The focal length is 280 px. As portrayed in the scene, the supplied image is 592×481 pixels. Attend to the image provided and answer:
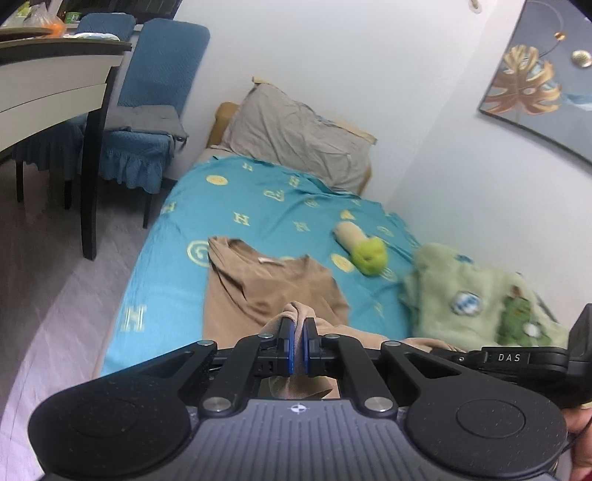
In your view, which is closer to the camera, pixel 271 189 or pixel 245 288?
pixel 245 288

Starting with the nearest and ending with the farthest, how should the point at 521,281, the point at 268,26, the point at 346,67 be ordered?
1. the point at 521,281
2. the point at 268,26
3. the point at 346,67

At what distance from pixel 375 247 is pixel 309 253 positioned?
0.20 m

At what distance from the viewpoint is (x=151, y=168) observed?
3.087 ft

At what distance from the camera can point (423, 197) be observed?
1.34 meters

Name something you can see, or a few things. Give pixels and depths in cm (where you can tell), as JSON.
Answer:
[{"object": "tan T-shirt", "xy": [259, 289], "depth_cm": 45.3}, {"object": "pale green blanket", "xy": [477, 296], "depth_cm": 55.2}, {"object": "green plush toy", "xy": [368, 255], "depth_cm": 77.0}, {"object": "table", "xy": [56, 85]}, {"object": "grey pillow", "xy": [296, 137], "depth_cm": 112.0}, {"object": "teal bed sheet", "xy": [259, 207], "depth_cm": 79.8}]

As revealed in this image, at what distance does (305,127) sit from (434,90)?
811 millimetres

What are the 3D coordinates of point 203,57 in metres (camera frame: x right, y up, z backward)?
(-0.452, 0.964, -1.021)

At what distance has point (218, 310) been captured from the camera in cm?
43.1

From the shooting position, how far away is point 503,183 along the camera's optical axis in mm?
878

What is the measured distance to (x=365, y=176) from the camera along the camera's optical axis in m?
1.37

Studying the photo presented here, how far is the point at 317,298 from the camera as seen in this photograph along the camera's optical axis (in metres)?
0.52

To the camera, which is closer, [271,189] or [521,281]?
[521,281]

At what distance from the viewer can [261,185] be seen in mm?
922

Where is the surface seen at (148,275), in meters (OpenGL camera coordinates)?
(-0.268, -0.031, -0.446)

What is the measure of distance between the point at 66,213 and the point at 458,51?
2.19 metres

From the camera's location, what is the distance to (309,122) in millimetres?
1154

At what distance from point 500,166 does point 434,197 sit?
1.369 feet
